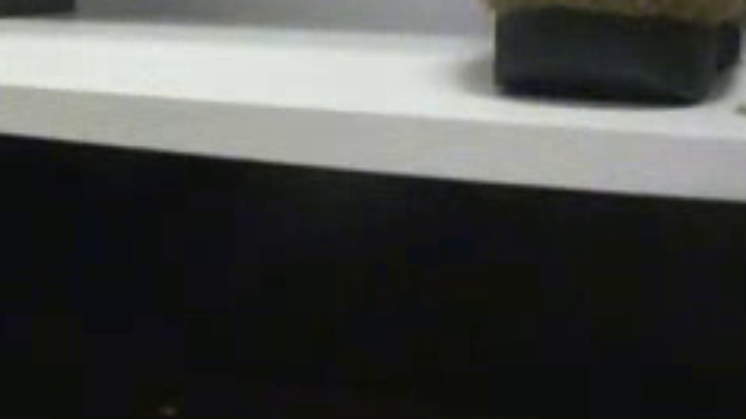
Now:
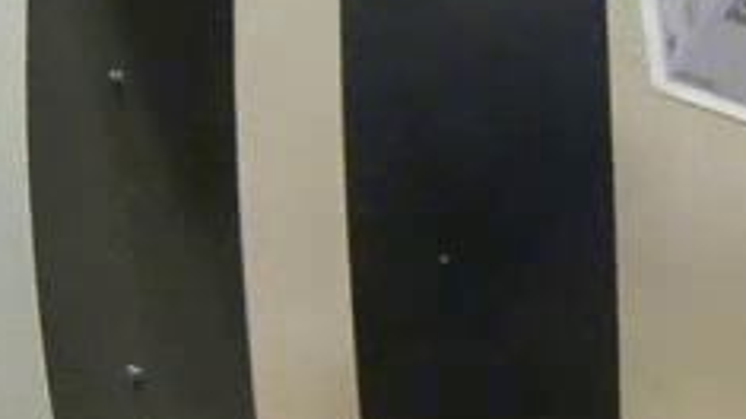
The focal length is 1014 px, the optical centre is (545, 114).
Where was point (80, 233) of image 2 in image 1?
out of view
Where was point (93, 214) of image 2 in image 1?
out of view
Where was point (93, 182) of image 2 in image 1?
out of view
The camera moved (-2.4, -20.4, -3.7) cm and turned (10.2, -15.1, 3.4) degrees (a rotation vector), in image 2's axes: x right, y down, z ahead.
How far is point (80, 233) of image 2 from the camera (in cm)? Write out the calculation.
In image 1: out of view, so can't triangulate
Depth by eye ≈ 41.6 cm
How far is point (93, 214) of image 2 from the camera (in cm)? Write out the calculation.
In image 1: out of view, so can't triangulate
Depth by eye ≈ 42.2 cm
